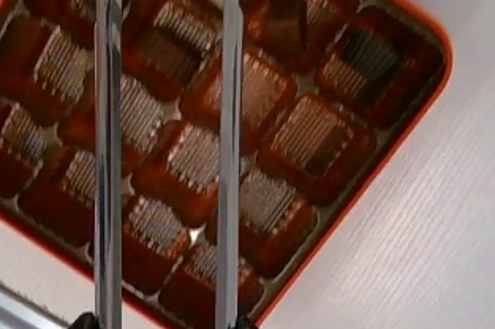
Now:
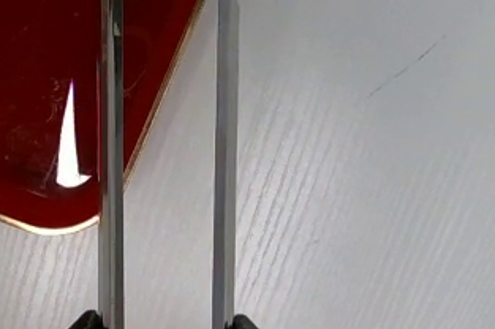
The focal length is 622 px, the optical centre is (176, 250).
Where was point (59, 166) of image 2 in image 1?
out of view
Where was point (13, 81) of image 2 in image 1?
out of view
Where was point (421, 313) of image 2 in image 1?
out of view
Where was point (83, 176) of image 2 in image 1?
out of view
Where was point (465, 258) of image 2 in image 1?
out of view
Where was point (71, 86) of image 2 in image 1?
out of view
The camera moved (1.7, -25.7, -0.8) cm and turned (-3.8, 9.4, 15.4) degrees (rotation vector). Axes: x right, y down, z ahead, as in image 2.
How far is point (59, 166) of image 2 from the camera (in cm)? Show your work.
Same point in image 1: out of view, so can't triangulate
Depth by eye ≈ 24.6 cm
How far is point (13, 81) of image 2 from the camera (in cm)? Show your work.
Same point in image 1: out of view, so can't triangulate
Depth by eye ≈ 23.2 cm
